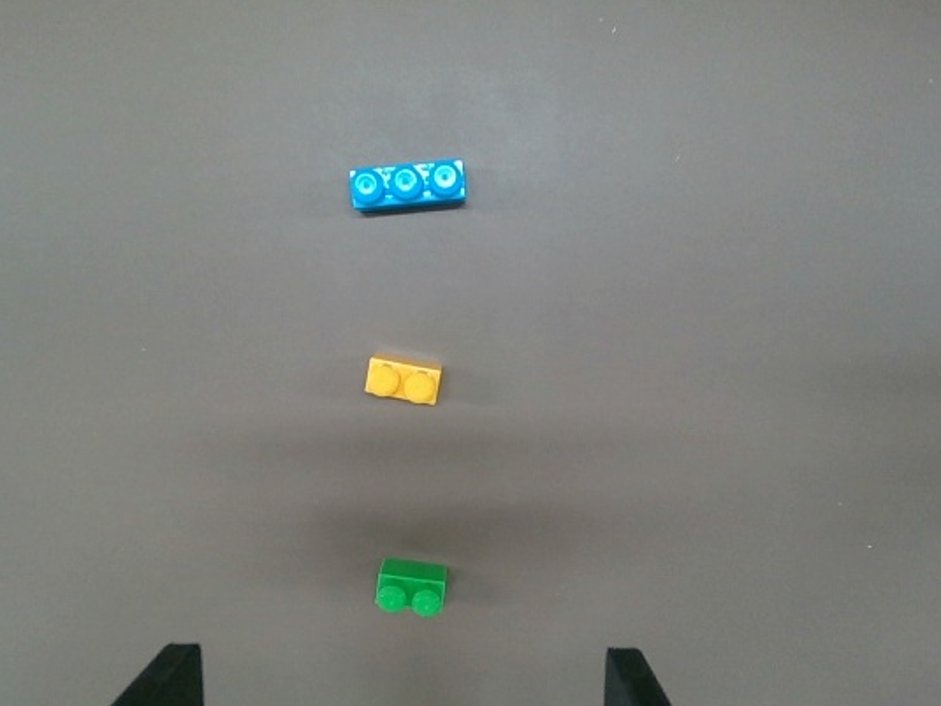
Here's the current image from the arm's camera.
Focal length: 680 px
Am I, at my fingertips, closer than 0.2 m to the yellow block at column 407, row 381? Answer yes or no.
No.

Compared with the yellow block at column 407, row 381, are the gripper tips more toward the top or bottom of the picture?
Bottom.

